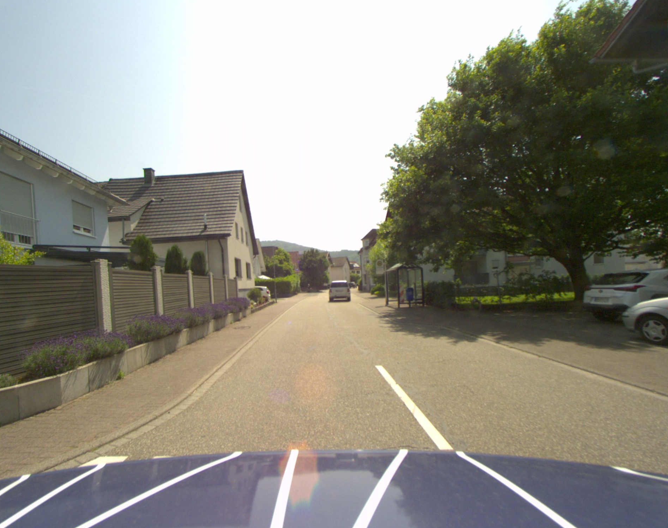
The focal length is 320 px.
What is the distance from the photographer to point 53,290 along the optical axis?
15.7 feet

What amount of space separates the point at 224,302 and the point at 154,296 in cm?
670

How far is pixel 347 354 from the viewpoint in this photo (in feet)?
24.9

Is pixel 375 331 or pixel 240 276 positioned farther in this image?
pixel 240 276

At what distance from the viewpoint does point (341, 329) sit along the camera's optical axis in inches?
469

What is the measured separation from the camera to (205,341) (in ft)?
30.3

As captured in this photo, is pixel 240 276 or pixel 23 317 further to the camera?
pixel 240 276

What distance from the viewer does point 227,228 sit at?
58.8ft

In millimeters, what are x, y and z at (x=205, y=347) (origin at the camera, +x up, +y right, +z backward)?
(-2294, -3573, -8331)

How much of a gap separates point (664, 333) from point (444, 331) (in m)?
4.87

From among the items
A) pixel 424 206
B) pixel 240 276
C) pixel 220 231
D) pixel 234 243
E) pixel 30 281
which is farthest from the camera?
pixel 240 276

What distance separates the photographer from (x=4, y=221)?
8.65 m

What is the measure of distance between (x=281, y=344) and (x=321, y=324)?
181 inches

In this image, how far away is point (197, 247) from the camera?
58.4 feet

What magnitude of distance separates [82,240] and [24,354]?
9.96 metres

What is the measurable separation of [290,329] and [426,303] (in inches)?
399

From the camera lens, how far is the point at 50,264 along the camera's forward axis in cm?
1020

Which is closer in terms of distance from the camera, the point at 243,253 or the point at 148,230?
the point at 148,230

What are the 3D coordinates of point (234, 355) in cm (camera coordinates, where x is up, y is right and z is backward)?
(-222, -246, -743)

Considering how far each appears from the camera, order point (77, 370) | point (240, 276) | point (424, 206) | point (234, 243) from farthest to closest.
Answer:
point (240, 276) > point (234, 243) > point (424, 206) > point (77, 370)

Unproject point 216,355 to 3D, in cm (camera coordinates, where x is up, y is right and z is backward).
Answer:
(-225, -293, -751)

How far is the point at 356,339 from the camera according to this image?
9.59 metres

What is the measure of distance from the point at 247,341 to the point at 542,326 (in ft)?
29.8
